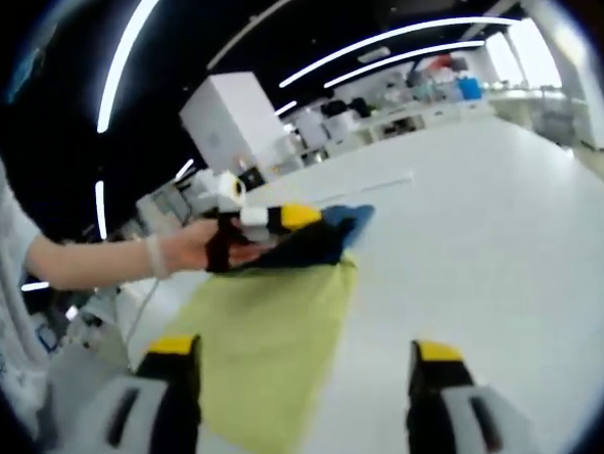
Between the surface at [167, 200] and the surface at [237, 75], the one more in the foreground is the surface at [237, 75].
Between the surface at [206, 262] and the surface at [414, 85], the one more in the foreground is the surface at [206, 262].
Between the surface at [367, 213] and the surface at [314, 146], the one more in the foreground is the surface at [367, 213].
